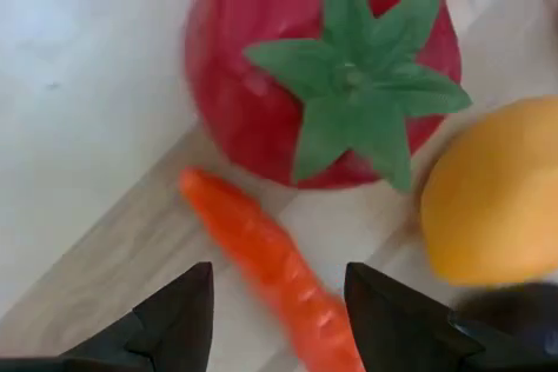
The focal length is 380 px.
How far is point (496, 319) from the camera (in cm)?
15.5
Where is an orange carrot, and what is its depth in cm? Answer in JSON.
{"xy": [279, 283], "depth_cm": 12.9}
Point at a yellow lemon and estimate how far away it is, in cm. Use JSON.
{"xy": [524, 194], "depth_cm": 11.8}
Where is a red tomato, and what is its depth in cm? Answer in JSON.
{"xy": [318, 82], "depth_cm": 7.4}
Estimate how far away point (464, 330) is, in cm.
6.6
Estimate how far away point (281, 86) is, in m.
0.075
